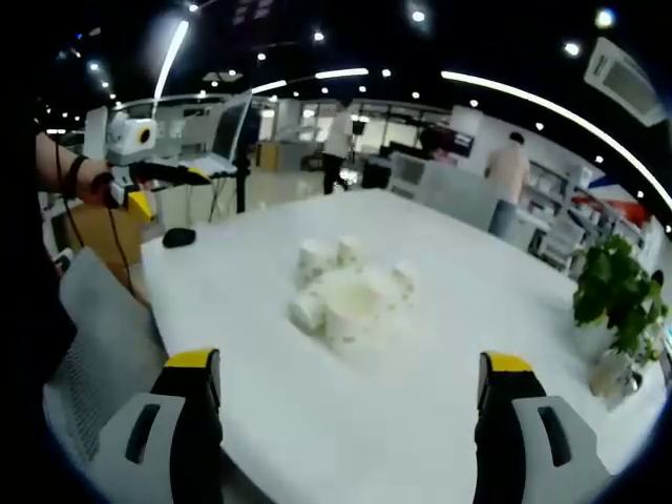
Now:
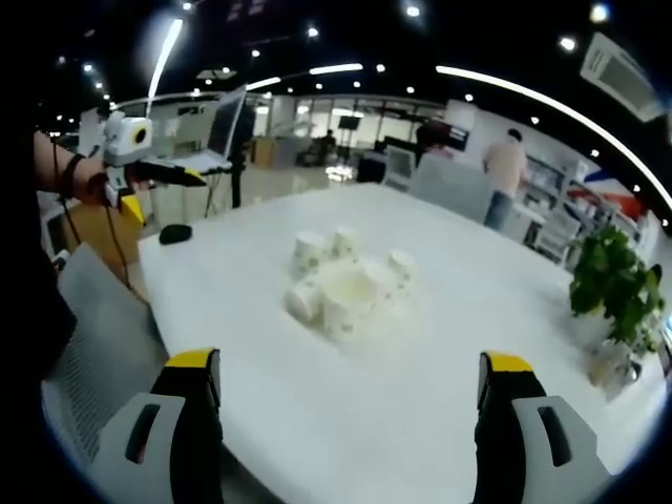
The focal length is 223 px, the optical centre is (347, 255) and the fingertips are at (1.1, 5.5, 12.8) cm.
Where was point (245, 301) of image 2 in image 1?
[247, 309]
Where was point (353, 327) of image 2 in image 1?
[356, 338]
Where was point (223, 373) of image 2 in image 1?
[223, 374]
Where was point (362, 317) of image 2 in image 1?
[365, 328]
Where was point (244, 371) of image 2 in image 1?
[245, 375]
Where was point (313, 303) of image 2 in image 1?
[316, 314]
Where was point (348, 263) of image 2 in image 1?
[352, 272]
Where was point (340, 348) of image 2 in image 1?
[342, 358]
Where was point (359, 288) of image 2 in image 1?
[363, 299]
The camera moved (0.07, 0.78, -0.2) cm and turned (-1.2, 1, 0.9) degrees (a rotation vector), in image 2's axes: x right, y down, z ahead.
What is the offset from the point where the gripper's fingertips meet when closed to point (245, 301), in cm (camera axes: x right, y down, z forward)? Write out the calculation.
Match in image 1: (247, 309)
Lens distortion: small
With the camera's turn undone = (247, 309) rotated by (1.2, -1, -0.9) degrees = (244, 306)
Disparity in y = 306 - 301 = 5 px, too small to triangulate
Estimated depth ≈ 32.6 cm
Right of the camera ≈ -16.4 cm
Down from the camera ≈ 7.5 cm
From the fingertips = (right, down, depth) - fingertips = (-16.4, 7.5, 32.6) - (1.1, 5.5, 12.8) = (-17.5, 2.0, 19.8) cm
Between the fingers? no
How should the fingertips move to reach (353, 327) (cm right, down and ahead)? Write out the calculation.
Match in image 1: (356, 338)
Lens distortion: small
With the camera's turn undone = (356, 338) rotated by (1.2, -1, -0.9) degrees = (353, 333)
Disparity in y = 333 - 327 = 6 px, too small to triangulate
Estimated depth ≈ 27.6 cm
Right of the camera ≈ 0.7 cm
Down from the camera ≈ 9.2 cm
From the fingertips = (right, down, depth) - fingertips = (0.7, 9.2, 27.6) - (1.1, 5.5, 12.8) = (-0.4, 3.7, 14.8) cm
Between the fingers? no
